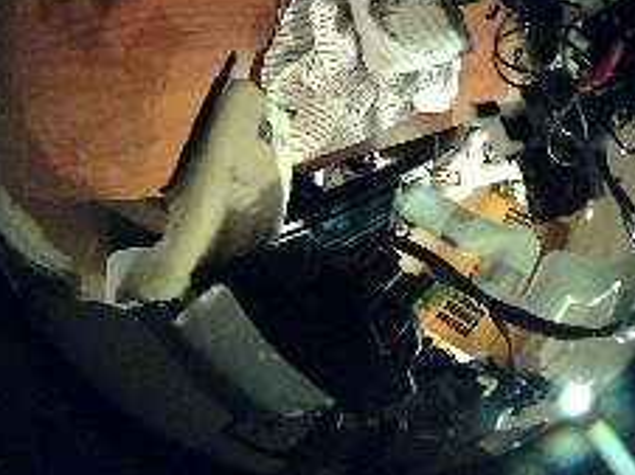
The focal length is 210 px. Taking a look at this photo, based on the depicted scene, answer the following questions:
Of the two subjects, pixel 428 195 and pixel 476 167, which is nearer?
pixel 428 195

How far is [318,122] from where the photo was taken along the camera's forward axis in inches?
6.08

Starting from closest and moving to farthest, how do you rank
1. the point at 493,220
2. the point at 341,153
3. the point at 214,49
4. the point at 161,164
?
the point at 214,49 < the point at 161,164 < the point at 341,153 < the point at 493,220

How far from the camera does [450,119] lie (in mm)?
323

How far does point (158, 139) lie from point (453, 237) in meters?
0.484

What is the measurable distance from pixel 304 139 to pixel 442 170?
960mm

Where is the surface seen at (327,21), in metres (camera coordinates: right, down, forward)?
(0.002, -0.132, 0.087)

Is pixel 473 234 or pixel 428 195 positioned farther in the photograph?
pixel 428 195

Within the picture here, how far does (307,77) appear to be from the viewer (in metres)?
0.119

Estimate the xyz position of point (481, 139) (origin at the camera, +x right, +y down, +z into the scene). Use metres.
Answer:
(0.758, -0.349, 0.751)

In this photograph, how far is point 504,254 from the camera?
0.344 m

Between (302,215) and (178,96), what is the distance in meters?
0.257

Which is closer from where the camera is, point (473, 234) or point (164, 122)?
point (164, 122)

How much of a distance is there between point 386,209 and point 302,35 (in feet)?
1.392

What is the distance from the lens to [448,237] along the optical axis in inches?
16.65

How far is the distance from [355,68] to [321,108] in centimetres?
4.7

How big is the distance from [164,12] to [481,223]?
21.28 inches

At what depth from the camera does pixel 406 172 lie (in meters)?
0.434

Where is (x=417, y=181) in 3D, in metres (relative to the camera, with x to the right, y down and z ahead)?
(0.231, -0.112, 0.469)

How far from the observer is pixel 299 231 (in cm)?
37.1

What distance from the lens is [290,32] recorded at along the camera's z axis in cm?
10.4

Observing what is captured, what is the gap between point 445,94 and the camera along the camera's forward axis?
189mm

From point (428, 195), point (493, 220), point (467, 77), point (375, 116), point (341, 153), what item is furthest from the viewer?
point (428, 195)
